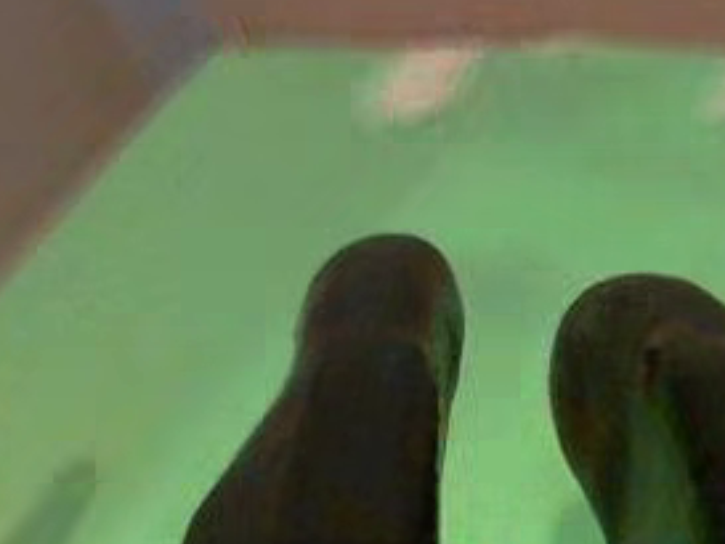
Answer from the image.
Distance of pixel 683,200 from the lens? Round it.
13 inches
Estimate how far from the lens pixel 569,200 is. Round it.
13 inches
What's the range from the camera to pixel 606,152? Round it.
14 inches
